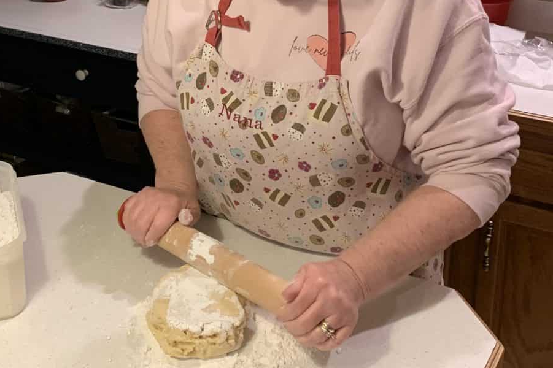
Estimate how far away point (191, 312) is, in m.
0.948
